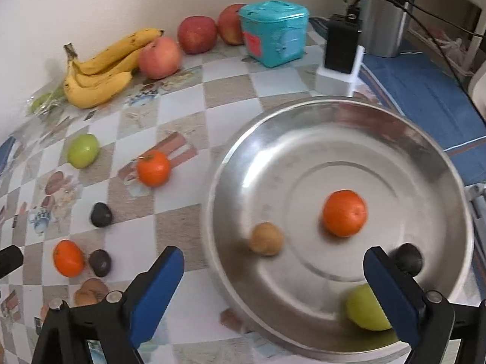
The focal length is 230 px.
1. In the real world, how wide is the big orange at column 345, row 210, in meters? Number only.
0.036
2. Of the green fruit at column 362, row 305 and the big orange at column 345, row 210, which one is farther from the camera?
big orange
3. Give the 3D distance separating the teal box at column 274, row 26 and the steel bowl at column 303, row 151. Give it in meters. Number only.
0.172
